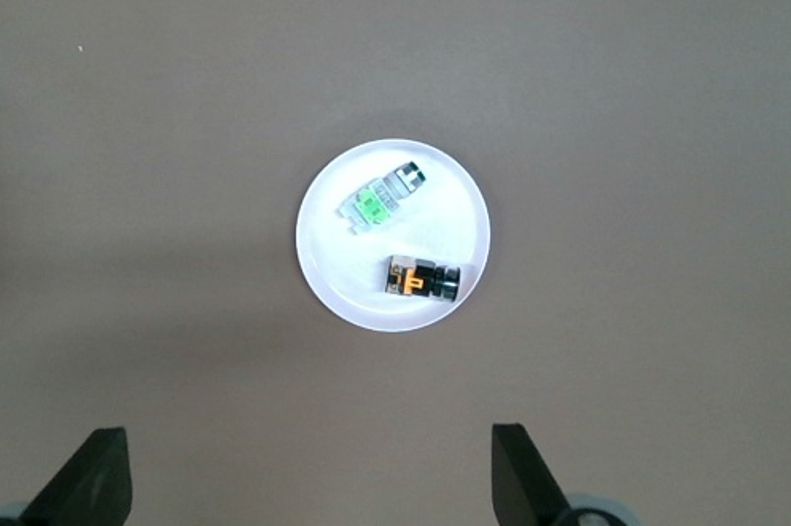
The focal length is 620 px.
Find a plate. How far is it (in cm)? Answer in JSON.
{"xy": [440, 226], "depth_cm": 59.6}
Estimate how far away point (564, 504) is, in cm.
11.6
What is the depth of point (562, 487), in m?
0.623
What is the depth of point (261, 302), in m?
0.602
